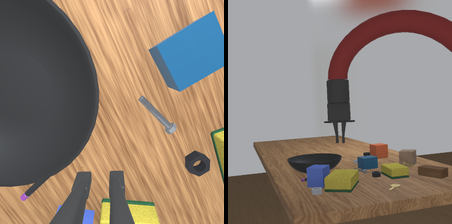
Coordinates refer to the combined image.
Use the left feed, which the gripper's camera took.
Estimate how far from the lens point (14, 102) is. Report lengths in cm. Answer: 20 cm.
Estimate how far from the lens the block located at (192, 53) is. Report lengths in cm. Answer: 15 cm.
Estimate how far from the lens the nut located at (199, 167) is. Report lengths in cm. Answer: 22 cm.
Estimate how far from the lens the bolt located at (158, 115) is. Report lengths in cm. Answer: 20 cm.
Estimate how far from the lens the bowl located at (27, 92) is. Report lengths in cm. Answer: 20 cm.
